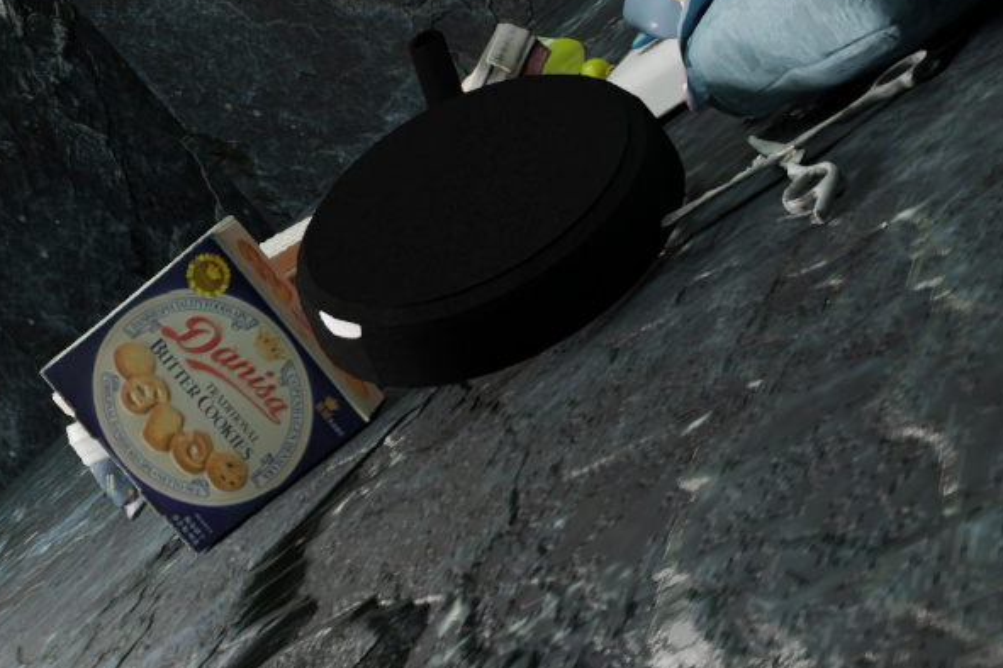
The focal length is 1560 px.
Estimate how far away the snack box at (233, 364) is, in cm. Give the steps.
Opposite edges: (109, 461), (301, 303)
Real size ≈ 14.6 cm
Size in the image = √((301 − 109)² + (461 − 303)²) = 249 px
Distance from the camera = focal length × real size ÷ size in the image = 1560 × 14.6 ÷ 249 = 91.5 cm
